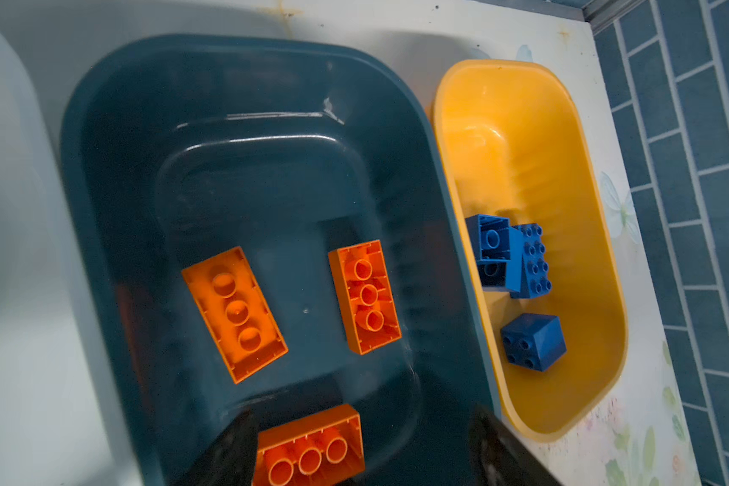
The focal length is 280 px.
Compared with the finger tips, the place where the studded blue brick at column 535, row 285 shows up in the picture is higher.
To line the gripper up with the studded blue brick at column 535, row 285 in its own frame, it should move 157 millimeters right and 49 millimeters down.
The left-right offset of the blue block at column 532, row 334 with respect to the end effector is 144 millimeters right.
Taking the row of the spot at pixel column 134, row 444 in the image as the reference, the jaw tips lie above it.
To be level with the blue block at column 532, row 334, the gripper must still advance 120 millimeters.
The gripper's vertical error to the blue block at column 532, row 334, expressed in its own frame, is 74 millimeters down.
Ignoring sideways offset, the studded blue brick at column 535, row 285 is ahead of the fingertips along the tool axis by 151 millimeters.
